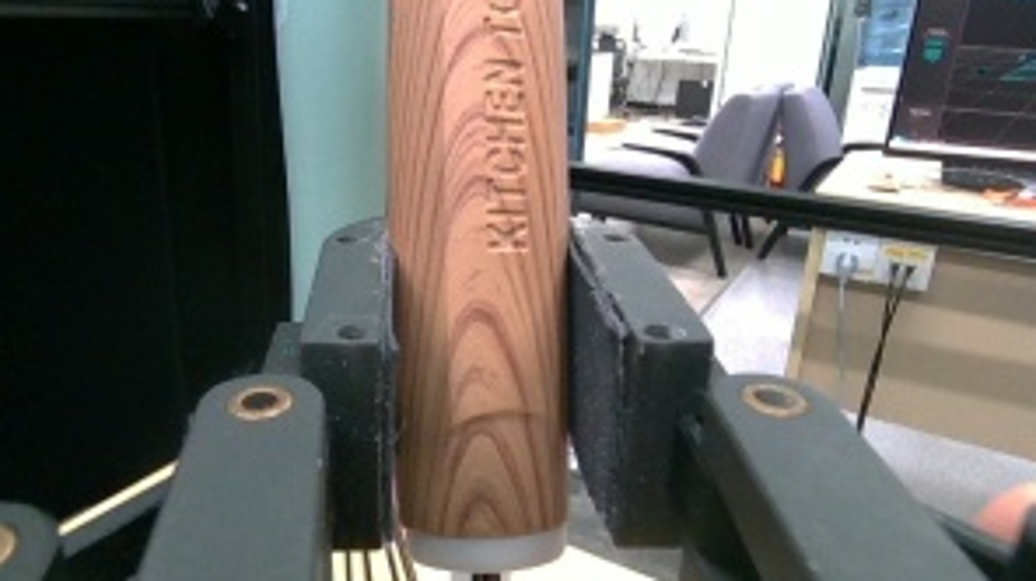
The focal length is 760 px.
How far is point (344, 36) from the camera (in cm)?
14.2
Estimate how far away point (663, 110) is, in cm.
504.9
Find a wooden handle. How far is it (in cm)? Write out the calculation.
Pixel: (477, 141)
Edges: (390, 206), (565, 206)
Span in pixels = 565 - 390 = 175 px
True span ≈ 2.2 cm
Distance from the camera = focal length · true span / span in pixels = 760 · 2.2 / 175 = 9.6 cm
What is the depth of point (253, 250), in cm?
151.7
